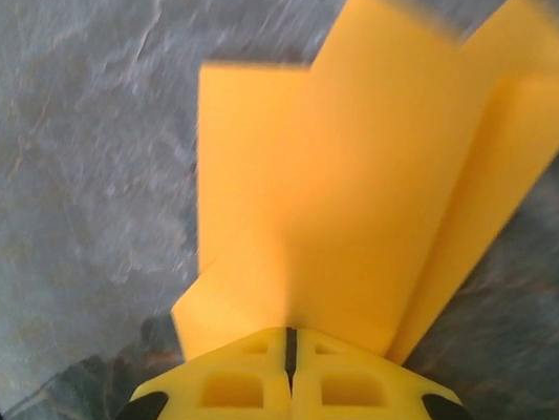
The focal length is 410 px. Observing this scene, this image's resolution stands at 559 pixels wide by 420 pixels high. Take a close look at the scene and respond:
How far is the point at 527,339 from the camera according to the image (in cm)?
6.4

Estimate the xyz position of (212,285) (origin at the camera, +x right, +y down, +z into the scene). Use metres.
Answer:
(-0.018, 0.020, 0.109)

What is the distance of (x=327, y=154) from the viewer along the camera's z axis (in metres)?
0.08

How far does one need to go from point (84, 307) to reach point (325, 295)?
0.389 ft

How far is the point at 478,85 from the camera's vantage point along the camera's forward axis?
60mm

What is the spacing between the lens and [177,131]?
107 mm

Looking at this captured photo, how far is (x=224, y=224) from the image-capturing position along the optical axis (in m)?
0.10

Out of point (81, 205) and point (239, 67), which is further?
point (81, 205)

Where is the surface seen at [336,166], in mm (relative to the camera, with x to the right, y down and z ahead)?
(11, -8, 77)

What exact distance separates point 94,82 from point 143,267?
0.06m

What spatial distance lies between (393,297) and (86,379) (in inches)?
6.12

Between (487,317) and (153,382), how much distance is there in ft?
0.18

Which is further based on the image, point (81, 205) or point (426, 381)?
point (81, 205)

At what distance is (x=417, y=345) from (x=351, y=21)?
61 millimetres

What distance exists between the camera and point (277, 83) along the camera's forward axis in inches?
3.26

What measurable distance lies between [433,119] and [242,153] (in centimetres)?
4.3

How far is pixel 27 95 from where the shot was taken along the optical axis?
0.16 m

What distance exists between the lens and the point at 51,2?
0.13m

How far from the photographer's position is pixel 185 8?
95 mm

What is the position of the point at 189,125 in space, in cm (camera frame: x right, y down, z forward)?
(-2.3, -2.1, 10.3)

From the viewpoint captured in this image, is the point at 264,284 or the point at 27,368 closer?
the point at 264,284

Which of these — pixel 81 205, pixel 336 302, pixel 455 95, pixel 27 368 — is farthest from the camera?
pixel 27 368

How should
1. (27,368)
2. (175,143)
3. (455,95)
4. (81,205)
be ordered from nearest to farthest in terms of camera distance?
(455,95)
(175,143)
(81,205)
(27,368)
